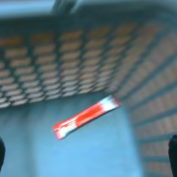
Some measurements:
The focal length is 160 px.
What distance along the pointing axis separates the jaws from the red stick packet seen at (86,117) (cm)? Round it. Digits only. 23
